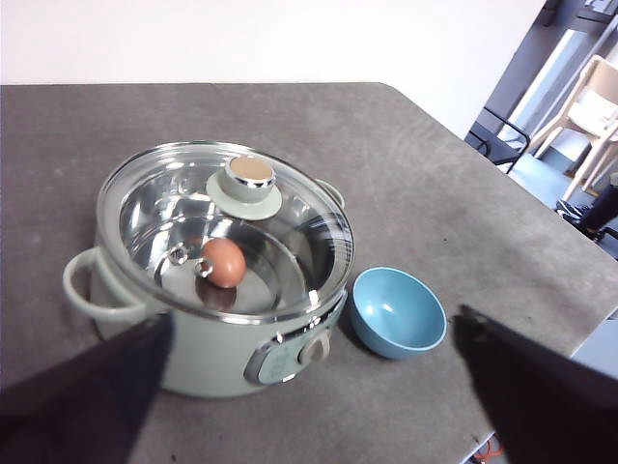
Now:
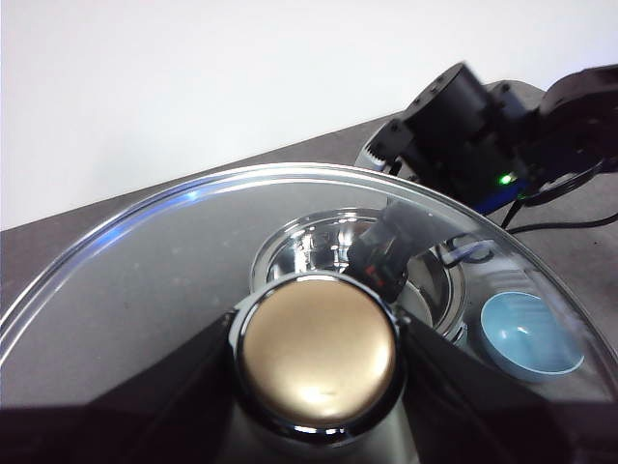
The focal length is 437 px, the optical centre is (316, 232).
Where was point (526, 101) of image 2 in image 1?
[397, 105]
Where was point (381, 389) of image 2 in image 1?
moved
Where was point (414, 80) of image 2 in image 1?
[303, 54]
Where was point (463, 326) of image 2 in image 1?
[343, 294]
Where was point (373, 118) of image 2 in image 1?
[256, 82]
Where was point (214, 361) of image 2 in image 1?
on the gripper
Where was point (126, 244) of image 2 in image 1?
out of view
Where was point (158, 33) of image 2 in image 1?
out of view
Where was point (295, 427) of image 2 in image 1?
moved
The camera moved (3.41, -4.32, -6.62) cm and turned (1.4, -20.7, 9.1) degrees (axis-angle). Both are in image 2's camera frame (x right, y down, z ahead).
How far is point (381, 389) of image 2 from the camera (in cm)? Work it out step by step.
In image 1: it moved, so can't triangulate
Estimated depth ≈ 9.7 cm
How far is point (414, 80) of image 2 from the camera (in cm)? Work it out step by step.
In image 1: (303, 54)
Lens distortion: small
With the camera's turn undone = (303, 54) rotated by (-1.4, 20.7, -9.1) degrees = (436, 50)
Parallax in y = 50 − 80 = -30 px
Pixels from centre = 50 − 232 = -182 px
Depth = (focal length × move down − pixels from centre × move ahead) / parallax = (437 × (-4.32) − (-182) × (-6.62)) / (-30) = (-1887.84 − 1204.84) / (-30) = -3092.68 / (-30) = 103.1 cm
